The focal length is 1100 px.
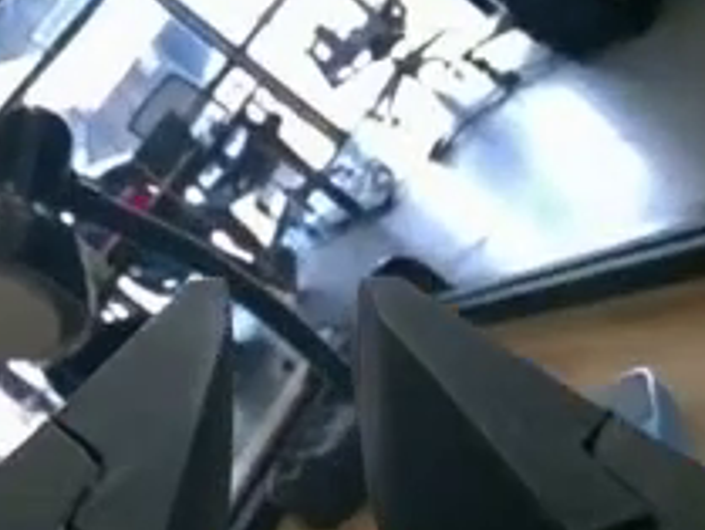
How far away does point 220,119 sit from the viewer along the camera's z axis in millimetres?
4159

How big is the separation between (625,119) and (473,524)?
3.38 m

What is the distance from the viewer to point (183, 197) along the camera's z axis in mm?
4071

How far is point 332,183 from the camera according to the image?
4274 millimetres

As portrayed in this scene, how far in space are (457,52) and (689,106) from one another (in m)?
1.48

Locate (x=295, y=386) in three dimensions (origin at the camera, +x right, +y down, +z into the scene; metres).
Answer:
(-0.050, 0.099, 0.929)

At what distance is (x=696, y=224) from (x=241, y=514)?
0.42 meters

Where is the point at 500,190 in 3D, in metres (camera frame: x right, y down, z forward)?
(0.492, -0.259, 3.831)

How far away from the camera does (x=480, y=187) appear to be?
401.9 cm

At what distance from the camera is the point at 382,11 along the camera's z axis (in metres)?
4.33

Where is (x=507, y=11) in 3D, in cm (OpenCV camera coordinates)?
(54.7, -90.9, 397.5)

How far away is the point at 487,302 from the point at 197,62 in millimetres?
3631

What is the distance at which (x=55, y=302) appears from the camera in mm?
616

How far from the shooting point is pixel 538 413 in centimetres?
8.0

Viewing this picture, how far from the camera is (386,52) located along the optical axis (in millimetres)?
4351

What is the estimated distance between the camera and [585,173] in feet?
10.94
